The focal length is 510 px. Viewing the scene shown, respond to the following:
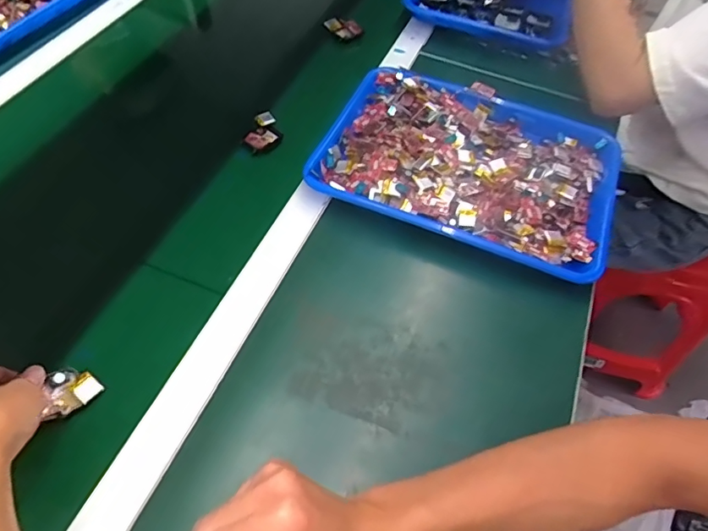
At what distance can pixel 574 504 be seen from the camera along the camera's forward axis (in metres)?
0.370

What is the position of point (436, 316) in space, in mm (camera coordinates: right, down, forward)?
(79, 49, 491)

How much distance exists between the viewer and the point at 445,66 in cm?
76.8

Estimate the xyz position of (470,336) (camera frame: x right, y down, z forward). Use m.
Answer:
(0.111, 0.068, 0.489)

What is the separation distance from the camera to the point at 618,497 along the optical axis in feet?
1.211

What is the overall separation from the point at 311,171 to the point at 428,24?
38.3 cm

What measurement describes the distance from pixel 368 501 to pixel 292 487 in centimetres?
7.6

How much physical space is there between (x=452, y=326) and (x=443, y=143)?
236 mm

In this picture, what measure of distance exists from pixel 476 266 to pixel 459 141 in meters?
0.175

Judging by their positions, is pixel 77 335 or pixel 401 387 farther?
pixel 77 335

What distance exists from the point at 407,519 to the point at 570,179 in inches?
16.81

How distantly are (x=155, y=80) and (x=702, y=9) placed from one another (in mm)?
1102

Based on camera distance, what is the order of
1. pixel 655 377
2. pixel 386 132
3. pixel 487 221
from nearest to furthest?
pixel 487 221, pixel 386 132, pixel 655 377

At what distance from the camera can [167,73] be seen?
4.053ft

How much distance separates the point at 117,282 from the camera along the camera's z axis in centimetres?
136.9

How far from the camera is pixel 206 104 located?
1.275 meters

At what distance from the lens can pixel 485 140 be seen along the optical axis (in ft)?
2.081

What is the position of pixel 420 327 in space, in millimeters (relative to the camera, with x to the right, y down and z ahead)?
(63, 59, 486)

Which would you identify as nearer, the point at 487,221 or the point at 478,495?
the point at 478,495

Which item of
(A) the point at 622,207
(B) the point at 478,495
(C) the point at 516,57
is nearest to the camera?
(B) the point at 478,495

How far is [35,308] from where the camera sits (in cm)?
132.2

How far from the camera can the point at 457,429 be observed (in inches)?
17.33

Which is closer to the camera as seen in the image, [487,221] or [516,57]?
[487,221]
